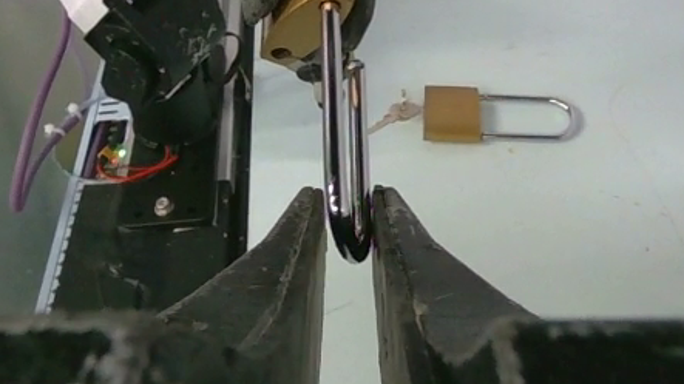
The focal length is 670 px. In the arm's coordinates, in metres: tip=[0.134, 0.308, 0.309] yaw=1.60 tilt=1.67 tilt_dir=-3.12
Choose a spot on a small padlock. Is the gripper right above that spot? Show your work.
Small padlock: pixel (453, 104)
Where the gripper would land: (349, 199)
Error right in the picture ≈ 0.078 m
Error up in the picture ≈ 0.306 m
Picture right, in the arm's axes = (cos(yaw), sin(yaw)) = (cos(1.60), sin(1.60)) = (-0.029, 1.000)
Picture up, in the arm's axes = (-sin(yaw), cos(yaw)) = (-1.000, -0.029)
Move = error right × picture right + error up × picture up = 0.078 × (-0.029, 1.000) + 0.306 × (-1.000, -0.029) = (-0.308, 0.069) m
New position = tip + move = (0.134, 0.308) + (-0.308, 0.069) = (-0.174, 0.377) m
Distance to move = √((-0.308)² + 0.069²) = 0.316 m
Lined up (within 0.02 m)? 0.316 ≥ 0.02, so no
